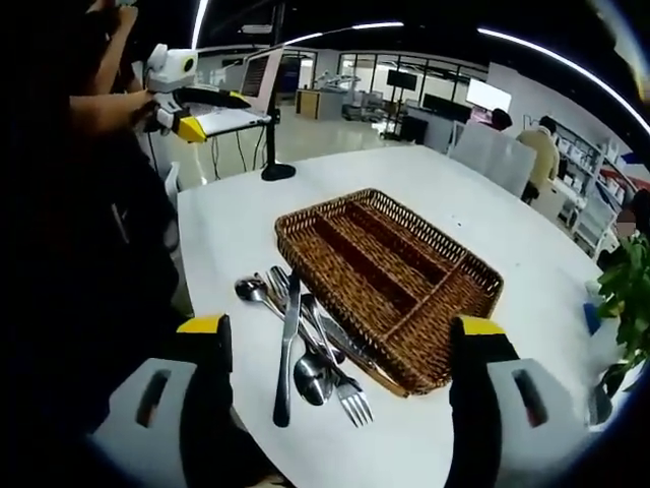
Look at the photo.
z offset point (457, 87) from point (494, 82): 0.88 meters
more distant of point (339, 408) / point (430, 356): Point (430, 356)
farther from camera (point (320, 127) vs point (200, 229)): Point (320, 127)
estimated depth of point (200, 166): 2.51 meters
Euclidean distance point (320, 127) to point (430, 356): 4.80 meters
